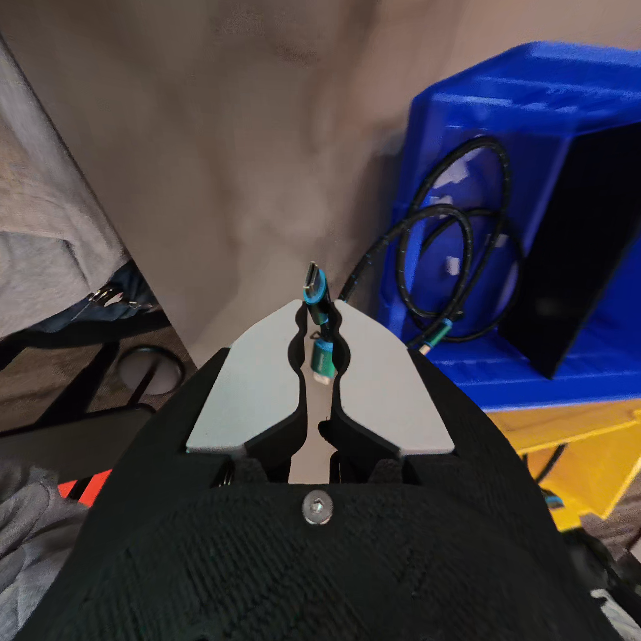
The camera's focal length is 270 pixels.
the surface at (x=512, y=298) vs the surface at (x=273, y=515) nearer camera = The surface at (x=273, y=515).
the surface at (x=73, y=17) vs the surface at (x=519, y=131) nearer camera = The surface at (x=73, y=17).
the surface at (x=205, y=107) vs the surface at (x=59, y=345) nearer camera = The surface at (x=205, y=107).
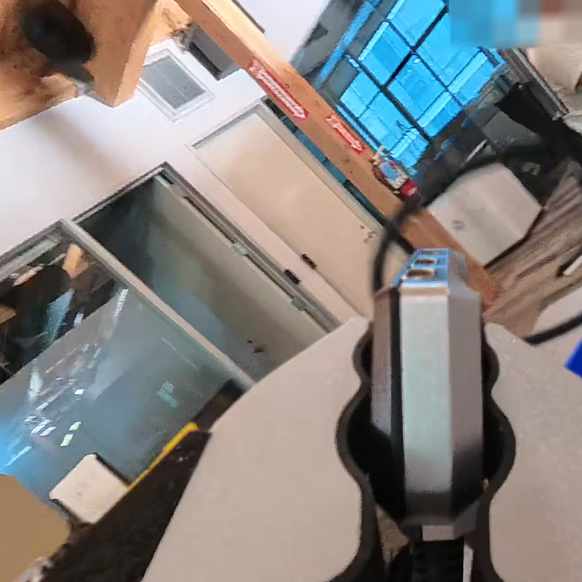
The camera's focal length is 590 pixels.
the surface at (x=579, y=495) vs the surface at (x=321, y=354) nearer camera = The surface at (x=579, y=495).
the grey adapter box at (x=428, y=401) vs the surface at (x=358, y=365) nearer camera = The grey adapter box at (x=428, y=401).
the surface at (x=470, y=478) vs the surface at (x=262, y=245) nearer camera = The surface at (x=470, y=478).
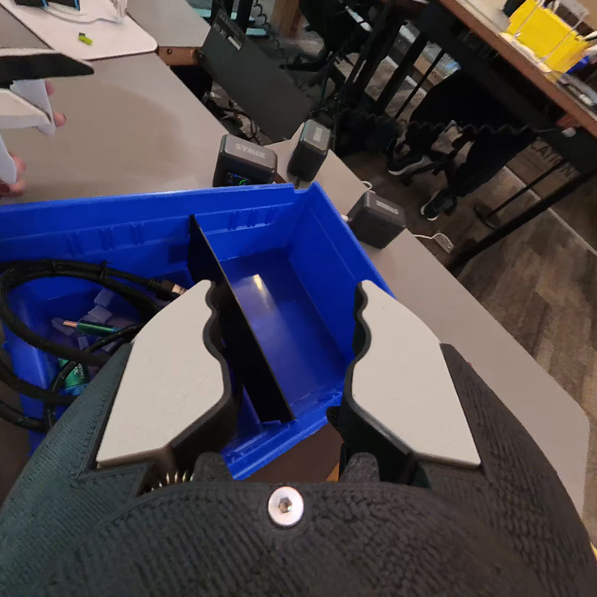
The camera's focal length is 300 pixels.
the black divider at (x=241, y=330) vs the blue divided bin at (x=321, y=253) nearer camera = The black divider.
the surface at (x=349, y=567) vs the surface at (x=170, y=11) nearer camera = The surface at (x=349, y=567).
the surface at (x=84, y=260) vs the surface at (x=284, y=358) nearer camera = The surface at (x=84, y=260).
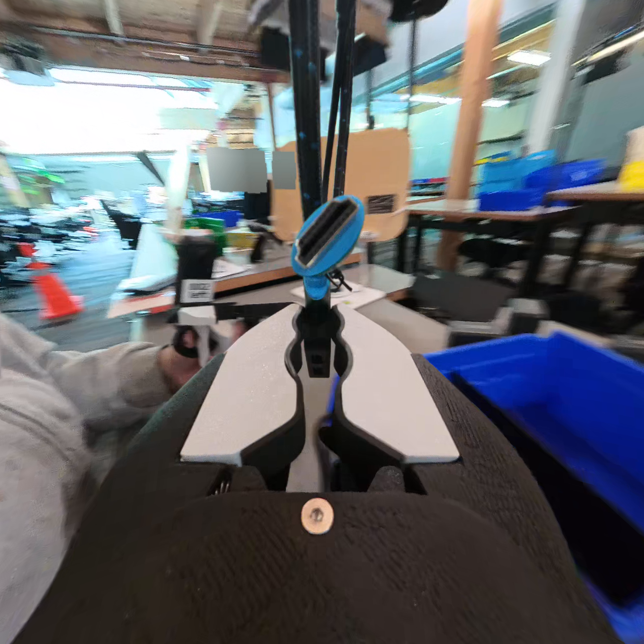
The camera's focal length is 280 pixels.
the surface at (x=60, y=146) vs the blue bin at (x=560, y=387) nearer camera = The blue bin at (x=560, y=387).
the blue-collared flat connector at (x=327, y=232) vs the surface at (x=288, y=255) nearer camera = The blue-collared flat connector at (x=327, y=232).
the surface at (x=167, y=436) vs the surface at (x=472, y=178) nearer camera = The surface at (x=167, y=436).
